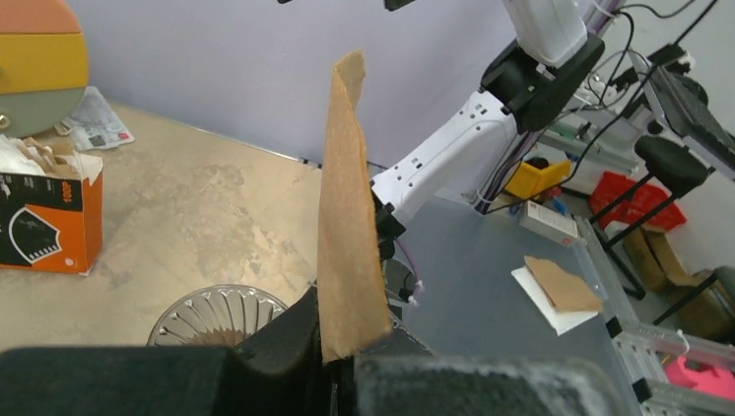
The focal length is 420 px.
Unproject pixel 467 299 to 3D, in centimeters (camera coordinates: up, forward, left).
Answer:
(-14.5, 67.9, -16.0)

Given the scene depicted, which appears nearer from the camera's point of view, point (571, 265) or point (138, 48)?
point (138, 48)

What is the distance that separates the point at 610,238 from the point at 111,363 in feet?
9.565

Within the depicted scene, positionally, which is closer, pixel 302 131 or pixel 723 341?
pixel 302 131

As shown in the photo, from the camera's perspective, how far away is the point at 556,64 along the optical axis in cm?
47.1

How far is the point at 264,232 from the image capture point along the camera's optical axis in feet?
2.152

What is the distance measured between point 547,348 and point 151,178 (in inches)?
26.42

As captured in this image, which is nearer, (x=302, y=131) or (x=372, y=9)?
(x=372, y=9)

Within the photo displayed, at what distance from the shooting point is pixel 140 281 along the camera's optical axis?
1.735ft

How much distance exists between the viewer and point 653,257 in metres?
2.377

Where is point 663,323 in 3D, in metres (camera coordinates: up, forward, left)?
(-0.588, 2.140, -1.506)

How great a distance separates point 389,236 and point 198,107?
0.498 meters

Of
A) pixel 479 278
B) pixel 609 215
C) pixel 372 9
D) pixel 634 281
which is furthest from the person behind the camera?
pixel 609 215

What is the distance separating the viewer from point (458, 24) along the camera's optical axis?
68.3 cm

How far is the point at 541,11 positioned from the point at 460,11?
0.947 feet

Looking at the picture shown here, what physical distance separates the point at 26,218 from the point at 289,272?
31.4 cm

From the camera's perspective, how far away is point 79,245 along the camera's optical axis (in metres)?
0.483

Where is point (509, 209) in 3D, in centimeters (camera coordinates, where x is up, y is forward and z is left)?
(-0.3, 91.0, -30.6)

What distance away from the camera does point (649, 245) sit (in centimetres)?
246.0

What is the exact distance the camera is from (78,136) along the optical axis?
66.8cm

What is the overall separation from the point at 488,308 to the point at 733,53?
242.7 centimetres

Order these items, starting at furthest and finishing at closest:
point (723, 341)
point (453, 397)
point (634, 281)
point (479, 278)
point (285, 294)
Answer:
point (634, 281) > point (723, 341) > point (479, 278) > point (285, 294) > point (453, 397)

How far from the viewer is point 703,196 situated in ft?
8.187
